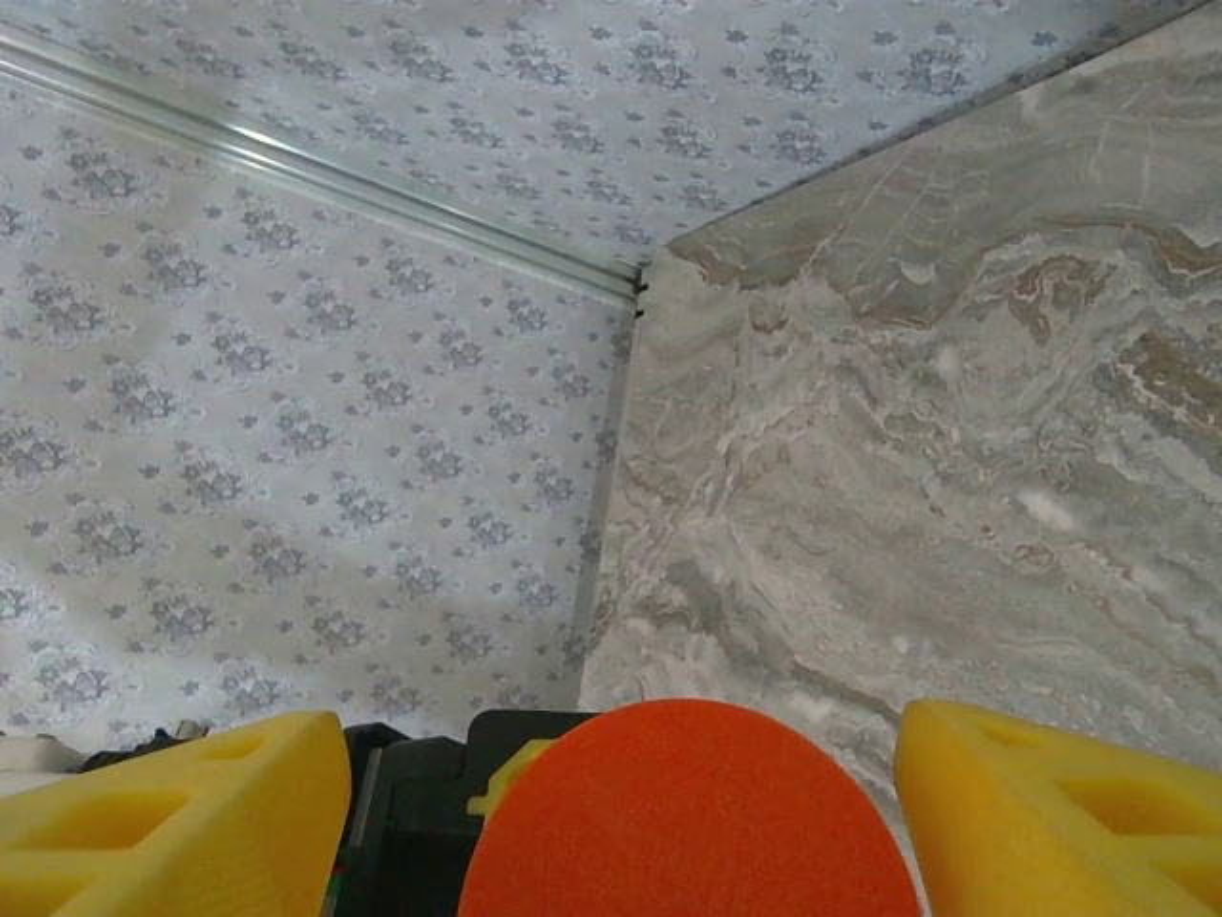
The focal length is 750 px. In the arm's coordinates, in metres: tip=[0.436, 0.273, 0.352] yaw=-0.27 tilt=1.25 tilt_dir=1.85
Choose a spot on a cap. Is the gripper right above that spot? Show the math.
Cap: at (688, 812)
Going straight down, the gripper lands at: (622, 741)
Error right in the picture ~ 0.009 m
Error up in the picture ~ -0.009 m
Picture right, in the arm's axes = (cos(yaw), sin(yaw)) = (cos(-0.27), sin(-0.27)) = (0.964, -0.267)
Picture up, in the arm's axes = (-sin(yaw), cos(yaw)) = (0.267, 0.964)
Move = error right * picture right + error up * picture up = 0.009 * (0.964, -0.267) + (-0.009) * (0.267, 0.964) = (0.006, -0.011) m
Target = tip + move = (0.436, 0.273) + (0.006, -0.011) = (0.442, 0.262) m
Length of the move = sqrt(0.006**2 + (-0.011)**2) = 0.013 m
Lined up (within 0.02 m)? 0.013 < 0.02, so yes
